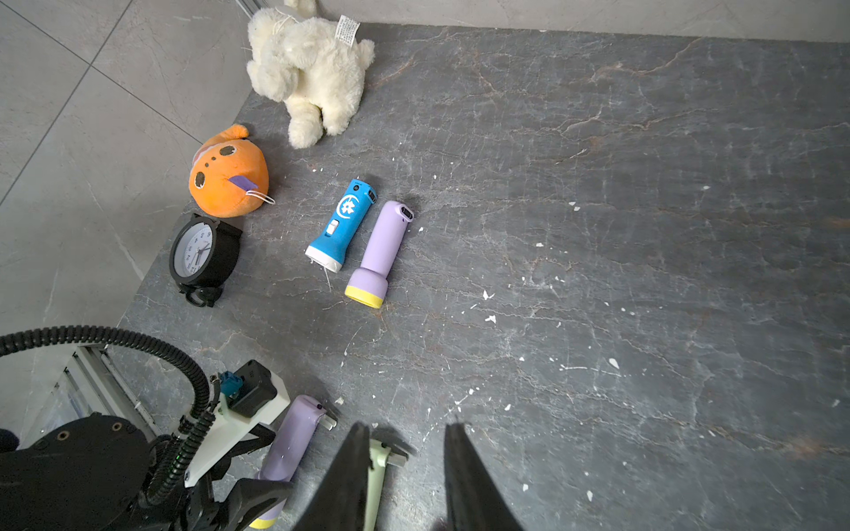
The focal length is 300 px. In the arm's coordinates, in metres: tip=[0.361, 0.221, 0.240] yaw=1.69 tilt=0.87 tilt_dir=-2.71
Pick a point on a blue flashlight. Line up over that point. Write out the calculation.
Blue flashlight: at (329, 246)
Spot straight below the gripper: (486, 400)
Offset right in the image ~ -0.171 m
Offset up in the image ~ 0.159 m
Image right, in the arm's axes = (cos(yaw), sin(yaw)) = (cos(1.69), sin(1.69)) = (-0.119, 0.993)
Image up, in the arm's axes = (-sin(yaw), cos(yaw)) = (-0.993, -0.119)
Move = offset right * image right + offset up * image up = -0.171 * (-0.119, 0.993) + 0.159 * (-0.993, -0.119) = (-0.138, -0.189) m
Target = tip + move = (0.361, 0.221) + (-0.138, -0.189) = (0.223, 0.032) m
Distance to move = sqrt((-0.138)**2 + (-0.189)**2) = 0.234 m
Lined up before the move (within 0.02 m)? 0.234 >= 0.02, so no
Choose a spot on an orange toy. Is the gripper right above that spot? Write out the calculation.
Orange toy: at (228, 178)
Spot straight below the gripper: (486, 400)
Offset right in the image ~ -0.319 m
Offset up in the image ~ 0.258 m
Image right, in the arm's axes = (cos(yaw), sin(yaw)) = (cos(1.69), sin(1.69)) = (-0.119, 0.993)
Image up, in the arm's axes = (-sin(yaw), cos(yaw)) = (-0.993, -0.119)
Move = offset right * image right + offset up * image up = -0.319 * (-0.119, 0.993) + 0.258 * (-0.993, -0.119) = (-0.218, -0.347) m
Target = tip + move = (0.361, 0.221) + (-0.218, -0.347) = (0.143, -0.126) m
Distance to move = sqrt((-0.218)**2 + (-0.347)**2) = 0.410 m
Lined up (within 0.02 m)? 0.410 >= 0.02, so no
